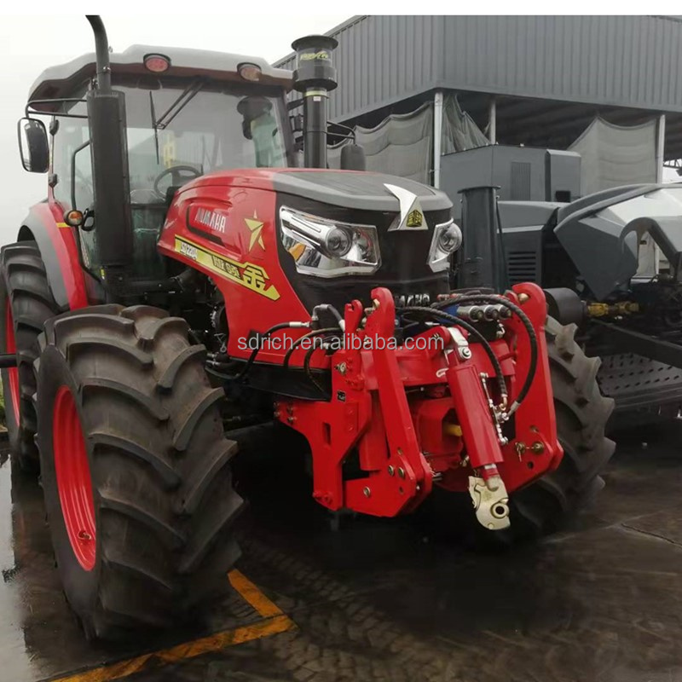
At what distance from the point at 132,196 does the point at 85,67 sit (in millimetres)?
765

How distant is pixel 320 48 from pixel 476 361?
6.24 ft

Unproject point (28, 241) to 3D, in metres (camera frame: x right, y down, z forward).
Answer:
(-1.93, -0.61, 4.57)

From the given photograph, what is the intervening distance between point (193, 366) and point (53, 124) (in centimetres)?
222

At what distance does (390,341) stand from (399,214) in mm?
666

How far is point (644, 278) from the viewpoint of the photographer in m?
5.57

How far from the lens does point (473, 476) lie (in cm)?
263

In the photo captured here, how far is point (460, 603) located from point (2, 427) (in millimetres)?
4066

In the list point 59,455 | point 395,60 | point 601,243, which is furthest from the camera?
point 395,60

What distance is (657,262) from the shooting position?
563cm

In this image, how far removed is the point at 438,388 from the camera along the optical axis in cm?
272

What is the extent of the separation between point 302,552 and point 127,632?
109cm

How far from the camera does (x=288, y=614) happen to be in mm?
2891

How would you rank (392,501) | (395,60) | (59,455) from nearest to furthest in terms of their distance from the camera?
1. (392,501)
2. (59,455)
3. (395,60)

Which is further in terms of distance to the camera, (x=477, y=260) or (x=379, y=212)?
(x=477, y=260)

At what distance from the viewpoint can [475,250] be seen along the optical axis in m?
5.48

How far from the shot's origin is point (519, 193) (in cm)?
726

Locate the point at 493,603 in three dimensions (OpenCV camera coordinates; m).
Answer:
(0.61, 1.06, 2.96)

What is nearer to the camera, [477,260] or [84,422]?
[84,422]

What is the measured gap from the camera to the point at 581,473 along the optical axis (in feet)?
10.5

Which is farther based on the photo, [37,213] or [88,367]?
[37,213]

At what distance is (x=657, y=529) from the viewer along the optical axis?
3.77 metres

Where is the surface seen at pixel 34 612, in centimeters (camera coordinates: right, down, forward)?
(-123, 109, 296)
